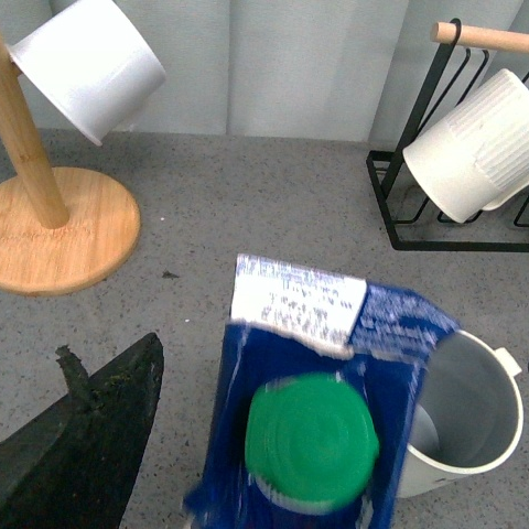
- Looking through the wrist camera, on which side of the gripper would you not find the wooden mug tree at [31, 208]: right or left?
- right
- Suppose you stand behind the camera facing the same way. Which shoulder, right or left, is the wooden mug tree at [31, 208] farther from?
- right
